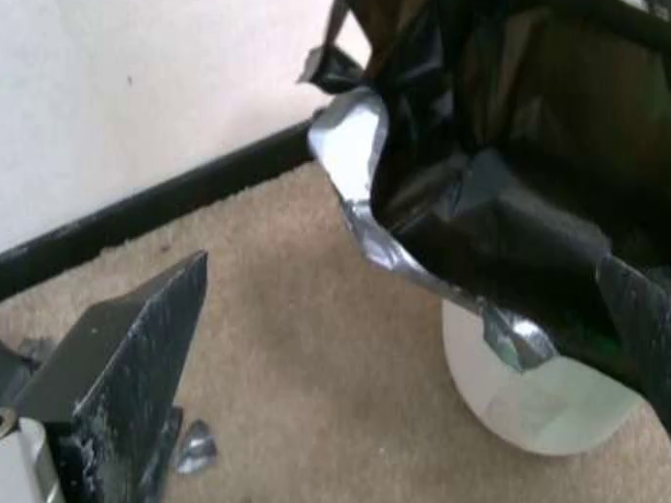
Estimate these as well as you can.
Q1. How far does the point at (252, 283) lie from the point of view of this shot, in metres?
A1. 0.592 m

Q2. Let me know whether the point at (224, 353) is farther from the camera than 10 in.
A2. yep

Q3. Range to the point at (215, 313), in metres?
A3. 0.579 m

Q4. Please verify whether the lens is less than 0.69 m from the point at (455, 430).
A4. yep

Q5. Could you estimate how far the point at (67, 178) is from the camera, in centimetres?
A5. 56.1 cm

